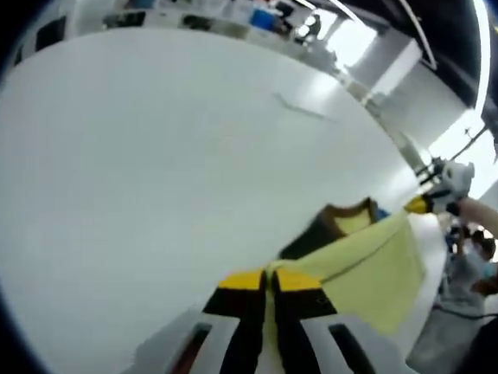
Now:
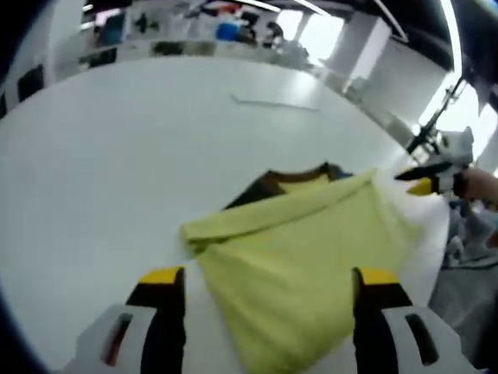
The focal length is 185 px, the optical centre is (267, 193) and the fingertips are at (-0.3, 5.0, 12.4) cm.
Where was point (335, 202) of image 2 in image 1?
[380, 246]
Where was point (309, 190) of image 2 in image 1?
[364, 233]
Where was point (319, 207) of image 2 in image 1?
[371, 252]
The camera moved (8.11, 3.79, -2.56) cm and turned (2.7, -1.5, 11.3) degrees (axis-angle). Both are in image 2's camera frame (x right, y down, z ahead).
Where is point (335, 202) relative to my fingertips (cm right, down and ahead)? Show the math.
Match in image 1: (380, 246)
Lens distortion: too large to triangulate
Depth: about 25.7 cm
Right of the camera: about 10.0 cm
Down from the camera: about 1.3 cm
From the fingertips = (right, down, depth) - fingertips = (10.0, 1.3, 25.7) - (-0.3, 5.0, 12.4) = (10.3, -3.7, 13.3) cm
Would the fingertips close on that exact spot? no
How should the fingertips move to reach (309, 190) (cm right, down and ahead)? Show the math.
Match in image 1: (364, 233)
Lens distortion: too large to triangulate
Depth: about 24.7 cm
Right of the camera: about 5.8 cm
Down from the camera: about -0.3 cm
From the fingertips = (right, down, depth) - fingertips = (5.8, -0.3, 24.7) - (-0.3, 5.0, 12.4) = (6.1, -5.3, 12.3) cm
Would the fingertips close on that exact spot? no
